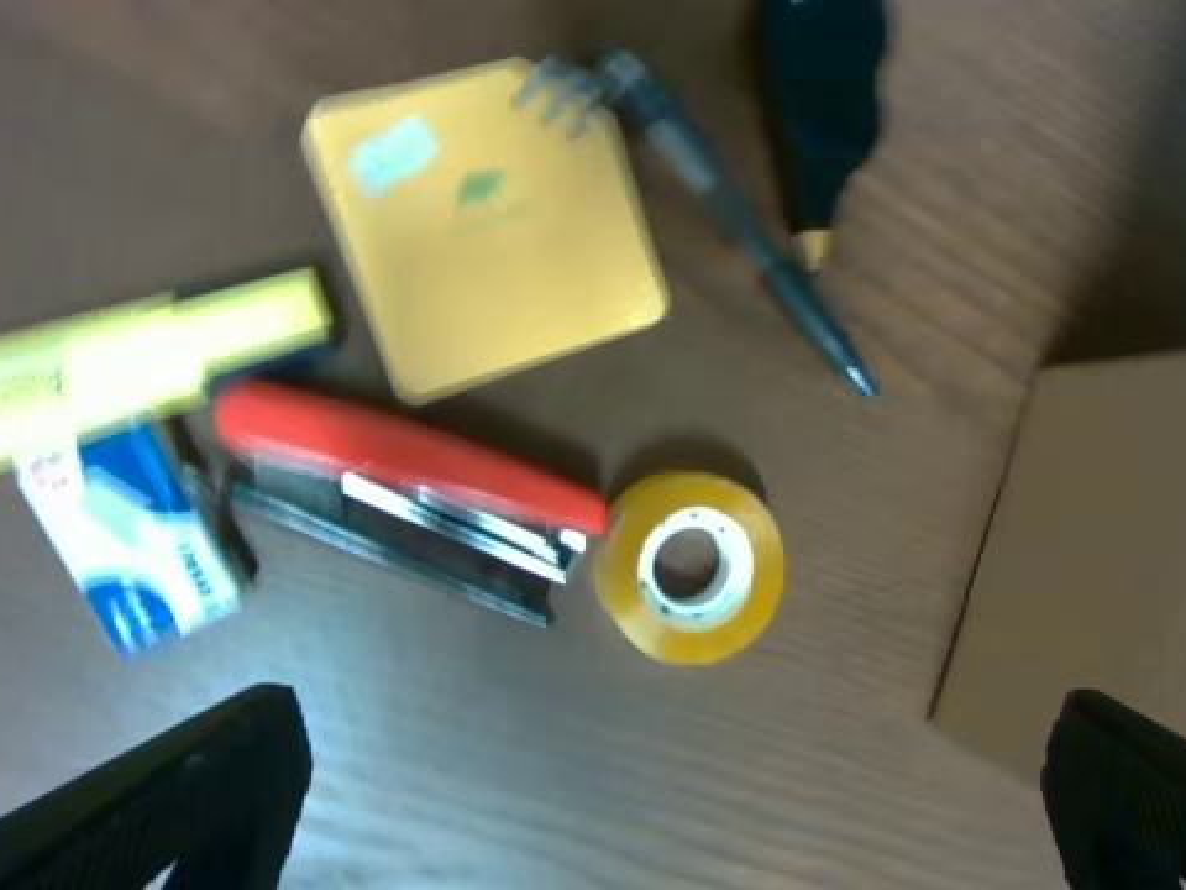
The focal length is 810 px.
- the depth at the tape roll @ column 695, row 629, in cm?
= 23.6
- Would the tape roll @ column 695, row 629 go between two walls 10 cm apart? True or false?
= True
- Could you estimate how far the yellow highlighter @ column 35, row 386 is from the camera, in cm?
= 19.0
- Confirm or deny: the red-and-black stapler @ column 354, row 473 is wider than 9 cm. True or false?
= False
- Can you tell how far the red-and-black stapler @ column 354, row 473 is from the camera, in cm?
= 20.6
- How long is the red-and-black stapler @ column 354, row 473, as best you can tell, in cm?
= 9.6
